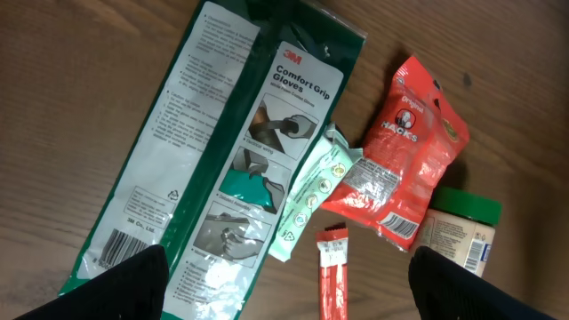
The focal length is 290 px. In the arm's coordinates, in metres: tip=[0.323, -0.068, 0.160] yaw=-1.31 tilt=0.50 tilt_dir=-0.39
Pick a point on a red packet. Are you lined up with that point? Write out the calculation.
Red packet: at (331, 239)
Where the gripper would land: (230, 192)
Offset right in the picture ≈ 0.101 m
Offset up in the picture ≈ -0.056 m
Picture right, in the arm's axes = (cos(yaw), sin(yaw)) = (cos(-1.31), sin(-1.31)) = (0.258, -0.966)
Picture up, in the arm's axes = (-sin(yaw), cos(yaw)) = (0.966, 0.258)
Move = offset right * picture right + offset up * picture up = 0.101 * (0.258, -0.966) + (-0.056) * (0.966, 0.258) = (-0.028, -0.112) m
Goal = tip + move = (0.323, -0.068) + (-0.028, -0.112) = (0.295, -0.180) m
Distance to move = sqrt((-0.028)^2 + (-0.112)^2) = 0.115 m
Lined up (within 0.02 m)? 0.115 >= 0.02, so no
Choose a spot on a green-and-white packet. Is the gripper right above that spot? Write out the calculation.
Green-and-white packet: at (332, 158)
Where the gripper would land: (230, 192)
Offset right in the picture ≈ 0.091 m
Offset up in the picture ≈ 0.025 m
Picture right, in the arm's axes = (cos(yaw), sin(yaw)) = (cos(-1.31), sin(-1.31)) = (0.258, -0.966)
Picture up, in the arm's axes = (-sin(yaw), cos(yaw)) = (0.966, 0.258)
Move = offset right * picture right + offset up * picture up = 0.091 * (0.258, -0.966) + 0.025 * (0.966, 0.258) = (0.048, -0.081) m
Goal = tip + move = (0.323, -0.068) + (0.048, -0.081) = (0.371, -0.149) m
Distance to move = sqrt(0.048^2 + (-0.081)^2) = 0.094 m
Lined up (within 0.02 m)? 0.094 >= 0.02, so no
